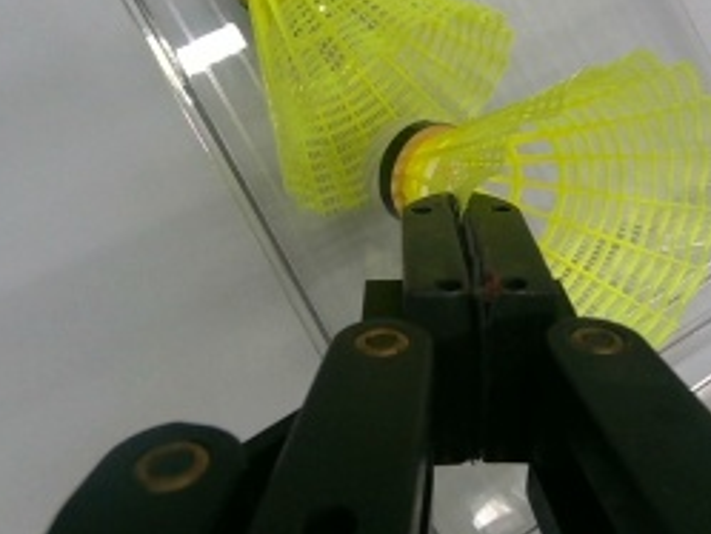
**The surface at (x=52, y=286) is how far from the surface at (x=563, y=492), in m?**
approximately 0.148 m

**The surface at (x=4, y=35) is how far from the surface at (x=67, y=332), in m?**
approximately 0.081 m

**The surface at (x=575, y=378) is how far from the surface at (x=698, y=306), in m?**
approximately 0.148 m

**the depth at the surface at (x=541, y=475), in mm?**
approximately 82 mm

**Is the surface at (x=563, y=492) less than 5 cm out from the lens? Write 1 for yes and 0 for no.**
0

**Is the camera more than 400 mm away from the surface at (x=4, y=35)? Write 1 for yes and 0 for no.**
0

